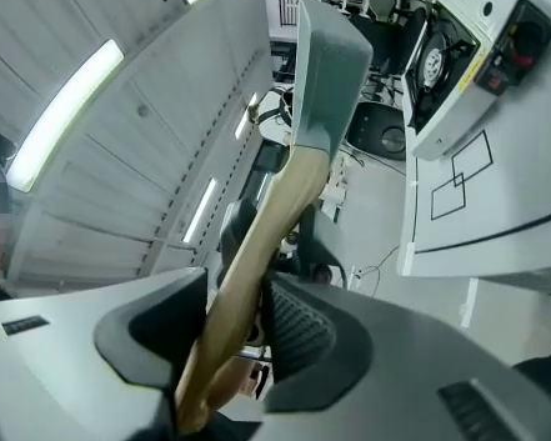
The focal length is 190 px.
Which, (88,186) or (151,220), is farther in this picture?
(151,220)

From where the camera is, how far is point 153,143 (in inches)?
72.59

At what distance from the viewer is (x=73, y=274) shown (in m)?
1.337

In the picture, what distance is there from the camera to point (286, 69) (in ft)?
15.272

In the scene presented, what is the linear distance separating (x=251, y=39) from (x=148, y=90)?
3.128 meters

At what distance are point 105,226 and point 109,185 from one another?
1.655ft

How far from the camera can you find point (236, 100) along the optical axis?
314.5cm

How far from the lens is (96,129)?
107.8 centimetres

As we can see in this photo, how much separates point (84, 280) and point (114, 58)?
2.334m

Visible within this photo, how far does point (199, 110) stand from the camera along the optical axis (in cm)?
243.8

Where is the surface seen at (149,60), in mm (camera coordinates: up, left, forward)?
(1649, 1283, 1221)

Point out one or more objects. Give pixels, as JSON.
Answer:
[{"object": "pan", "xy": [330, 75]}, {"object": "handle", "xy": [258, 262]}]

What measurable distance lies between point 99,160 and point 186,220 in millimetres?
1986

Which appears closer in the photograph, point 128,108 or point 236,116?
point 128,108

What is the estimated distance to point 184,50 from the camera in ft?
5.152

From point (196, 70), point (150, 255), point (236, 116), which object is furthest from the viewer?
point (236, 116)

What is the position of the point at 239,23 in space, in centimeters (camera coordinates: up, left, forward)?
(358.5, 50.0, 223.6)

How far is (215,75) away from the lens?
2409 millimetres
